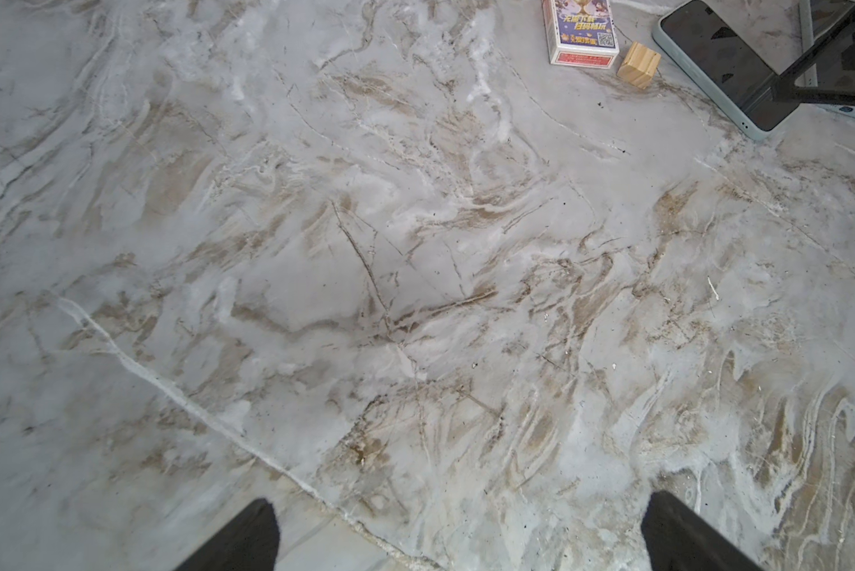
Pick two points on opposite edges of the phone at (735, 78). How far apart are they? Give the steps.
Physical size ≈ 14.6 cm
Edge pixels: (671, 12), (780, 123)
Apparent size = sqrt((780 - 671)^2 + (123 - 12)^2) = 156 px
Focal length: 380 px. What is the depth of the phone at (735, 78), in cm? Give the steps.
Distance from the camera = focal length * physical size / apparent size = 380 * 14.6 / 156 = 35.6 cm
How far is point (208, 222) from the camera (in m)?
0.268
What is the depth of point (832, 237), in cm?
33.6
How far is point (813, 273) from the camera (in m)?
0.322
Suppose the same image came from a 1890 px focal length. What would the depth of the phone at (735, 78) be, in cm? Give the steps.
Distance from the camera = focal length * physical size / apparent size = 1890 * 14.6 / 156 = 176.9 cm
